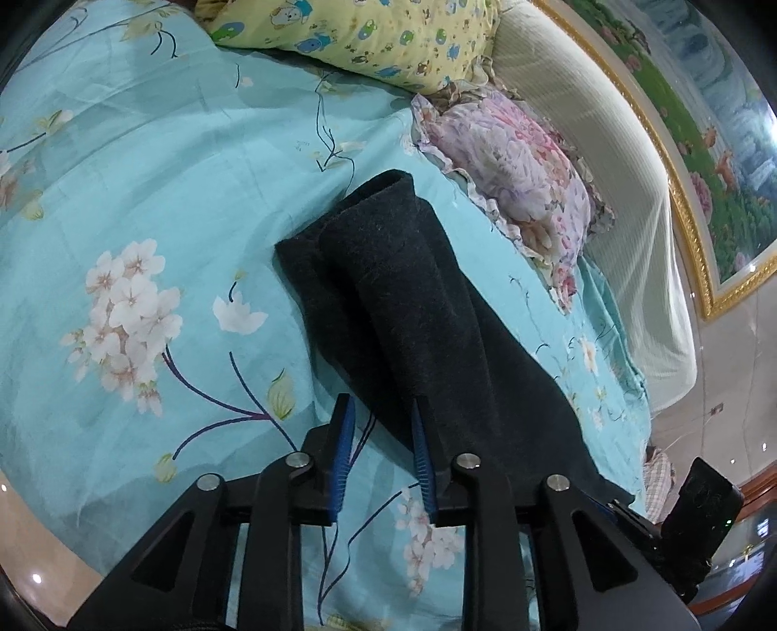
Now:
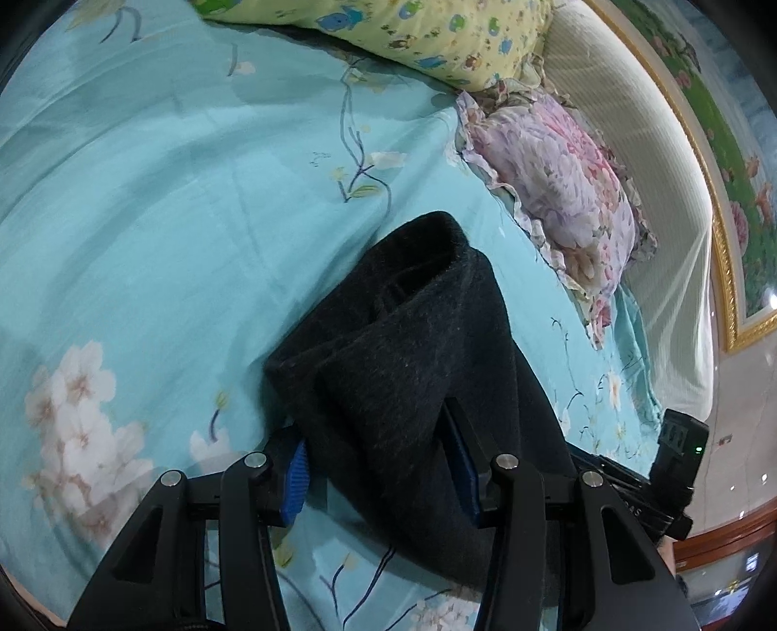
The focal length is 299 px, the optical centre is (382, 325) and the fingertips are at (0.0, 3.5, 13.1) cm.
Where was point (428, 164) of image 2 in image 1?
[385, 149]
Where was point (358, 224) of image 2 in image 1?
[331, 180]
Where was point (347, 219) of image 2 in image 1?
[323, 179]
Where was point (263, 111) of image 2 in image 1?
[260, 112]
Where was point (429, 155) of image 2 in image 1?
[385, 142]
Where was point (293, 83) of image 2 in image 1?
[280, 93]
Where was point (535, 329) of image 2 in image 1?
[492, 283]
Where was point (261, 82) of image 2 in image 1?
[257, 92]
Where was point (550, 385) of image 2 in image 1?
[514, 330]
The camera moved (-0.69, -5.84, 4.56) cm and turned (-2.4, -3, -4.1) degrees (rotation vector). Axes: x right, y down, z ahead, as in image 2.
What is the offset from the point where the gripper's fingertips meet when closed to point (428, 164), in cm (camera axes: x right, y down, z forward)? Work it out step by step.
Same point in image 1: (385, 149)
Lens distortion: too large to triangulate
Depth ≈ 20.4 cm
Right of the camera ≈ 3.5 cm
Down from the camera ≈ -12.4 cm
Offset = (right, down, depth) - fingertips = (3.5, -12.4, 20.4) - (0.0, 3.5, 13.1) = (3.5, -15.9, 7.3) cm
If I closed now, would that point be between the fingertips? no
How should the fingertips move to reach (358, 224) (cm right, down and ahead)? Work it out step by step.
Same point in image 1: (331, 180)
Lens distortion: too large to triangulate
Depth ≈ 13.7 cm
Right of the camera ≈ -1.1 cm
Down from the camera ≈ -4.9 cm
Offset = (right, down, depth) - fingertips = (-1.1, -4.9, 13.7) - (0.0, 3.5, 13.1) = (-1.1, -8.4, 0.6) cm
If I closed now, would that point be between the fingertips? no
